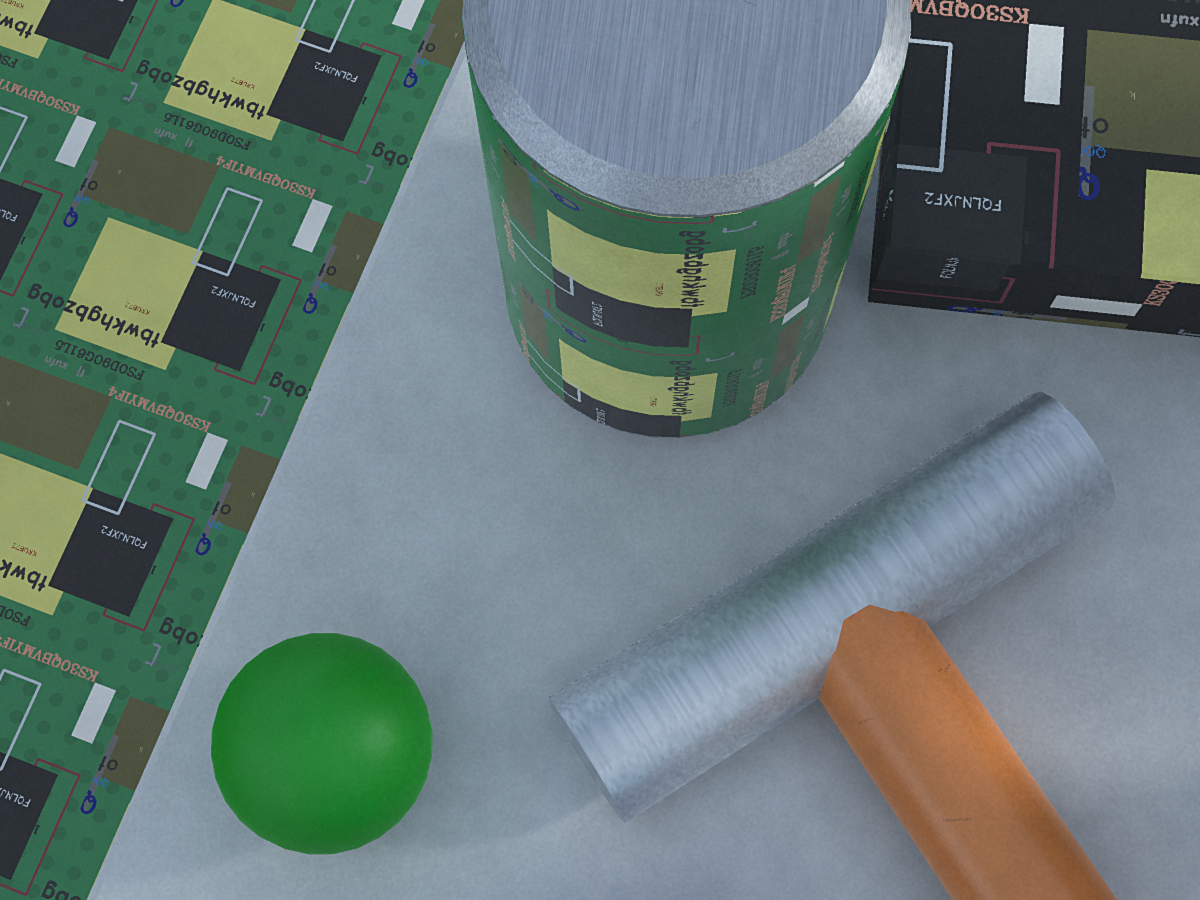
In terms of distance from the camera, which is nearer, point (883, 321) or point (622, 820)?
point (622, 820)

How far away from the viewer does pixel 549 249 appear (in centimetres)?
31.8

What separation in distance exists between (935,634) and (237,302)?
103.6cm

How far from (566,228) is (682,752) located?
106mm

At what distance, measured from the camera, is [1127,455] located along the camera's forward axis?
39.7 centimetres

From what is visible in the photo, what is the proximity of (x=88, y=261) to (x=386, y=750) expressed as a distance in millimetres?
1090

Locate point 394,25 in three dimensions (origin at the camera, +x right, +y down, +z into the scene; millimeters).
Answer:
(-146, -302, 1422)

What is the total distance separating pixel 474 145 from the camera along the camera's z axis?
1.366 ft

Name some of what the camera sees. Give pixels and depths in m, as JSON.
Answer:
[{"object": "hammer", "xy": [872, 658], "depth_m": 0.360}]

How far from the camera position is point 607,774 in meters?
0.355

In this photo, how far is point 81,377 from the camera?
1.352 meters

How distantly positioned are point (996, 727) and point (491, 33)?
160 mm

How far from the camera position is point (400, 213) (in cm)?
41.2

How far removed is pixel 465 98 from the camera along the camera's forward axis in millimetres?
419

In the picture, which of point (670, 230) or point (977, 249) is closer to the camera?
point (670, 230)

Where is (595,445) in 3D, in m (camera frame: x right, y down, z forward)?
(-0.001, -0.001, 0.398)

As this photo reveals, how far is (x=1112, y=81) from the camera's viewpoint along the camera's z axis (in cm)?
38.6

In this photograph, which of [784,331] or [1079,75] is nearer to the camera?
[784,331]
